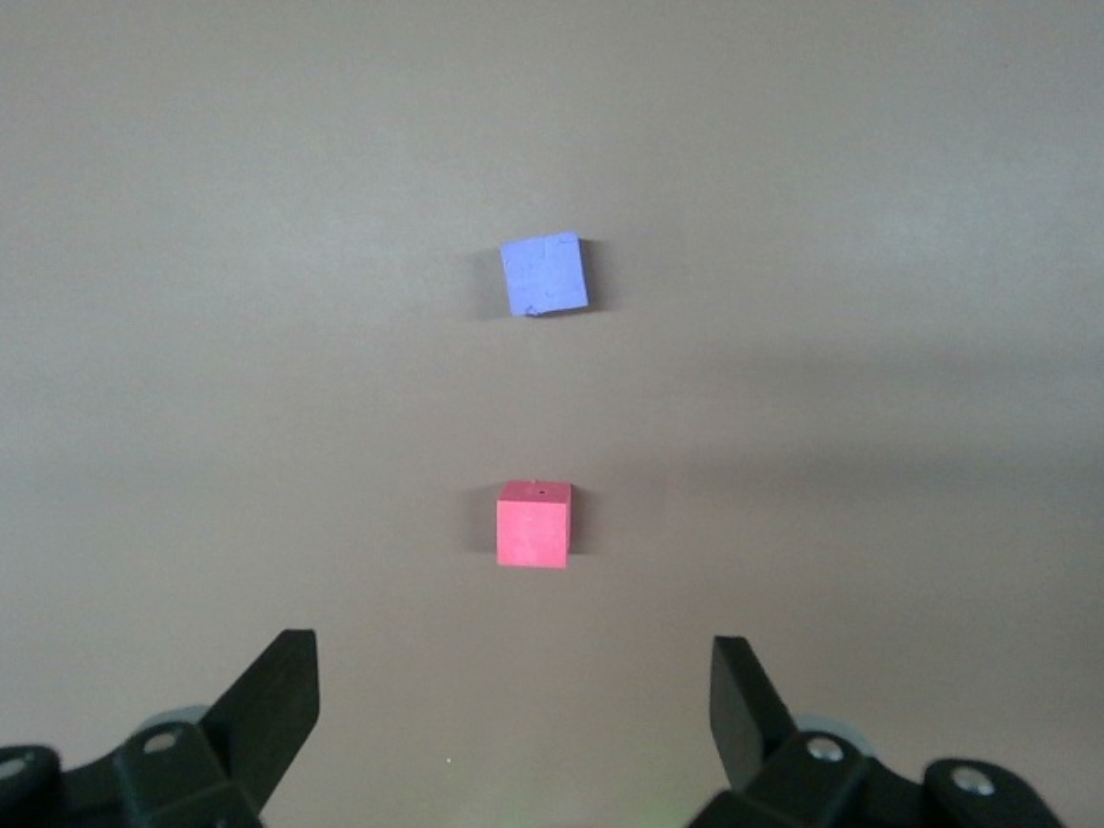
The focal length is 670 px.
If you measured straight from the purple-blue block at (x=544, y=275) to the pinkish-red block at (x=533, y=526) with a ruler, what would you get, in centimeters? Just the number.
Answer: 21
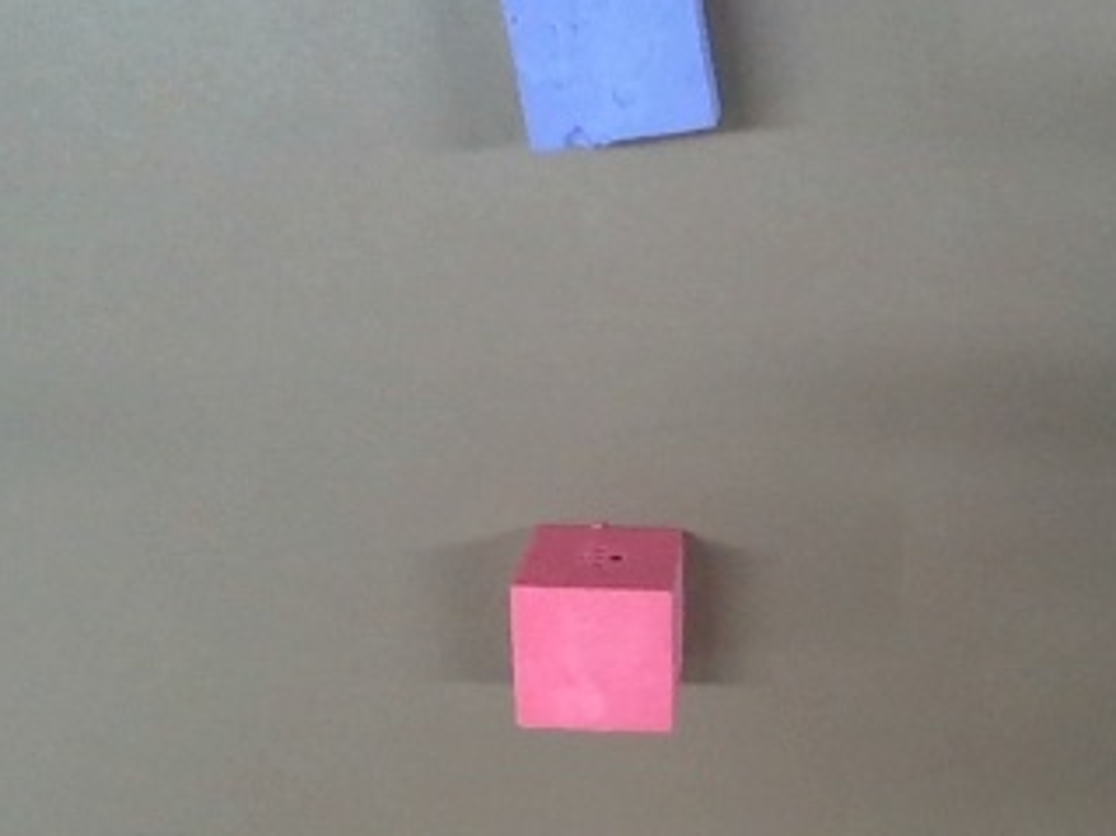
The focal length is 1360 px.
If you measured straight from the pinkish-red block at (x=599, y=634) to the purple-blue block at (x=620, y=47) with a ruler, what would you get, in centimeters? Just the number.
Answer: 21
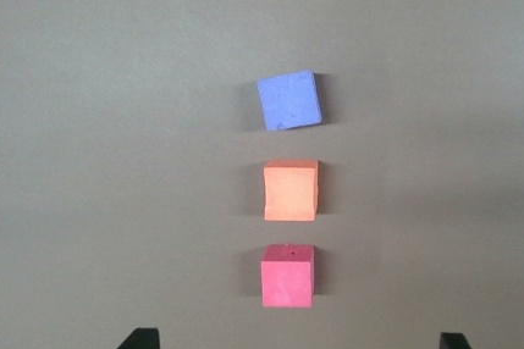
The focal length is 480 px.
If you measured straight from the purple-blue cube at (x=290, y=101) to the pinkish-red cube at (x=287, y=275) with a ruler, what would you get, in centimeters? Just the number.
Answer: 21
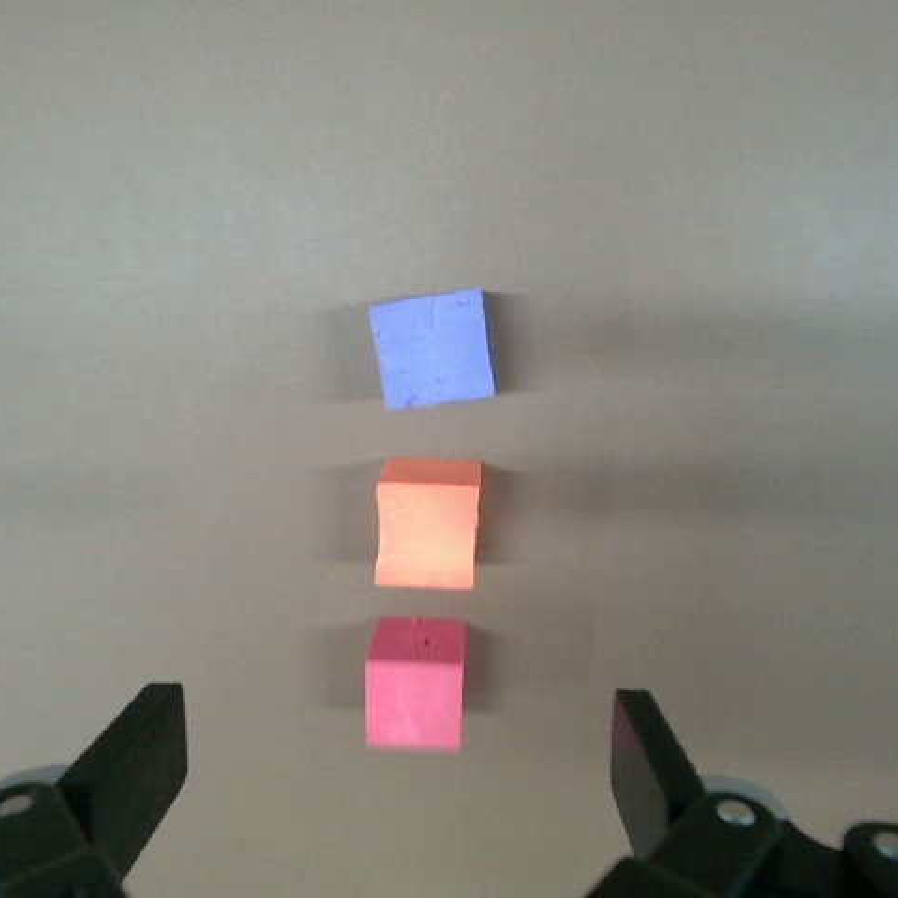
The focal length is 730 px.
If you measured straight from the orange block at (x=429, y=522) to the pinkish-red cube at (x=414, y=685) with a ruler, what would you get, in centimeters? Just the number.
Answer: 11
